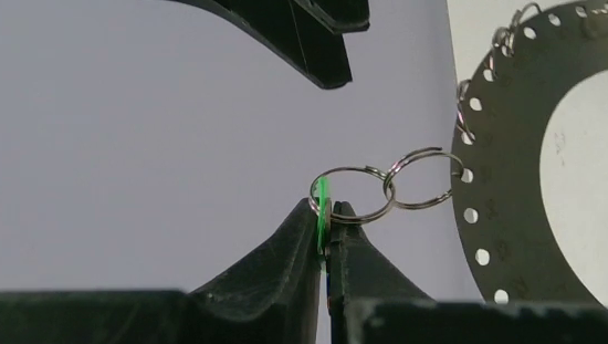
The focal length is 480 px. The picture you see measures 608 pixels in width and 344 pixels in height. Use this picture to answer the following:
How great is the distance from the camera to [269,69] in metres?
0.685

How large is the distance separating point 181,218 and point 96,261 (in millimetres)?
111

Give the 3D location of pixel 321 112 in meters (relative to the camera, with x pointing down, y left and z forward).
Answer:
(-0.086, -0.026, 0.685)

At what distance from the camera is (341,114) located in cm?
69.0

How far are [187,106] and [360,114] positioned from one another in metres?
0.243

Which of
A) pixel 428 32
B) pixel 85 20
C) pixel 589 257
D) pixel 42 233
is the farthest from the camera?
pixel 428 32

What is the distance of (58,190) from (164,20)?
0.264 metres

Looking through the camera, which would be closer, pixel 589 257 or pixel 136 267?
pixel 589 257

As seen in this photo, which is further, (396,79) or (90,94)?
(396,79)

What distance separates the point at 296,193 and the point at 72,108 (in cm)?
30.9

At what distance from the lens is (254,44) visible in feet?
2.259

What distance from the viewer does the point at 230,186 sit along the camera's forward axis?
25.53 inches

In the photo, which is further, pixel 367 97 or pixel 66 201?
pixel 367 97

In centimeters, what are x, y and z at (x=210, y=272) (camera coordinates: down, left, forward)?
(12.7, 11.7, 62.5)

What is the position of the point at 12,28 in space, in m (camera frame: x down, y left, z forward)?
(-0.187, 0.377, 0.644)

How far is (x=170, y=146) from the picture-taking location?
2.116ft

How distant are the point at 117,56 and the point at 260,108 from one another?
0.200 meters

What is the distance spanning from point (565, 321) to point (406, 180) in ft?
2.193

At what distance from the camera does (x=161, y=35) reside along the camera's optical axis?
67.0cm

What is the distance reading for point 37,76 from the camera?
2.091 feet

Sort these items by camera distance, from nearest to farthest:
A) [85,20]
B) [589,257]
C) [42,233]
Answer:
1. [589,257]
2. [42,233]
3. [85,20]

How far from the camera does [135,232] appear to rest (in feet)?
2.036

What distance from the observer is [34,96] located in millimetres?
632
